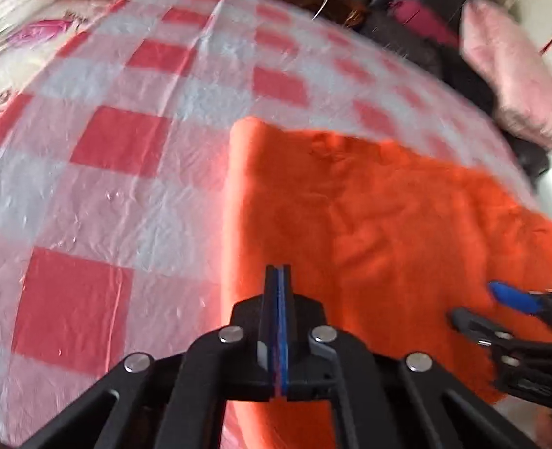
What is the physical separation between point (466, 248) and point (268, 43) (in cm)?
30.0

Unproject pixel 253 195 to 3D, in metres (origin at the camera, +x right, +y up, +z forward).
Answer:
(-0.013, 0.016, 0.165)

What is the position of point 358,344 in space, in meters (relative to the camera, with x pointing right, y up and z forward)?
(0.022, -0.032, 0.073)

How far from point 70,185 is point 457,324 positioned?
0.848 ft

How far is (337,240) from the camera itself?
7.05 inches

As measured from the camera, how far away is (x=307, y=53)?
0.328 m

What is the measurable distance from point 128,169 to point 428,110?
0.437 meters

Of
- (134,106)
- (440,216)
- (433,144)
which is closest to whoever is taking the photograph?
(134,106)

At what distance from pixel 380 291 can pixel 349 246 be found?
34mm

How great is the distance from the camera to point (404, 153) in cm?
24.0

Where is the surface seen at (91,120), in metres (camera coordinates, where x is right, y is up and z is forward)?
(-0.120, 0.065, 0.159)

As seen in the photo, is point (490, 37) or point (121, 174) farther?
point (490, 37)

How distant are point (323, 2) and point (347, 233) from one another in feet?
3.500

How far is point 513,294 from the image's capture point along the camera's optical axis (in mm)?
198

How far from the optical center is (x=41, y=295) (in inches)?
4.08

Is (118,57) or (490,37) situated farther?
(490,37)

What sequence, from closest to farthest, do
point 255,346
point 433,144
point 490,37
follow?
1. point 255,346
2. point 433,144
3. point 490,37

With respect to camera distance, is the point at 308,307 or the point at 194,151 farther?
the point at 194,151

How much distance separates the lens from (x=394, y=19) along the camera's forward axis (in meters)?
0.859

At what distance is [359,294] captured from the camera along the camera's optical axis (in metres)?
0.166

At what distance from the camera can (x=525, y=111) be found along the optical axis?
27.21 inches

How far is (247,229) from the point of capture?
0.153 metres

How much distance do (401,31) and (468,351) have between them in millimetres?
1010
